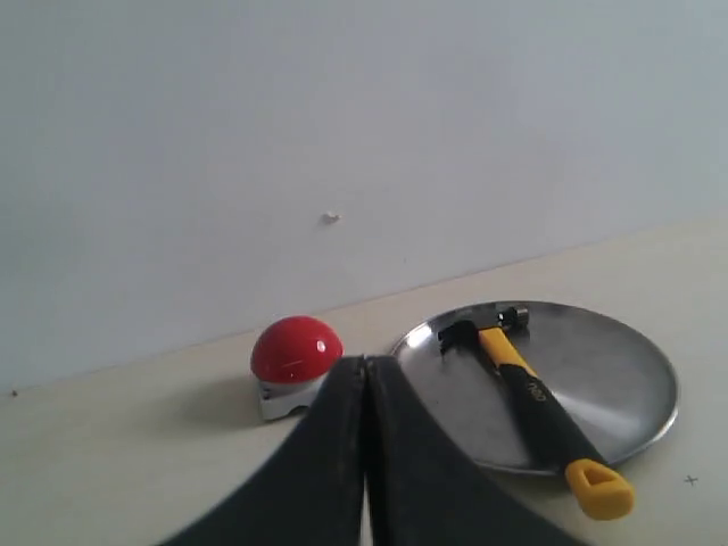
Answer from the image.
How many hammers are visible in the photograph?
One hammer.
How do the red button at pixel (296, 347) and the spot at pixel (143, 204) compare, which is closer to the camera?
red button at pixel (296, 347)
does the spot at pixel (562, 437) sit further than 20 cm away from the lens
Yes
depth from camera for the plate at pixel (620, 375)
[cm]
53.5
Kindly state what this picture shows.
The picture shows a hammer lying across a round metal dish beside a red dome-shaped button on a pale surface, with a dark gripper in the foreground.
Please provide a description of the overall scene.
A light-coloured surface stands before a plain, pale wall. On it are a red dome-shaped button on a light base and a round grey metal pan or plate with a black and yellow hammer resting across it. Dark gripper fingers extend into the view from the bottom edge.
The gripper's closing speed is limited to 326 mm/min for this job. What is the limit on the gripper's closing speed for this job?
The closing speed is limited to 326 mm/min.
Does the spot at pixel (565, 438) appear deeper in the image than the spot at pixel (222, 204)?
No
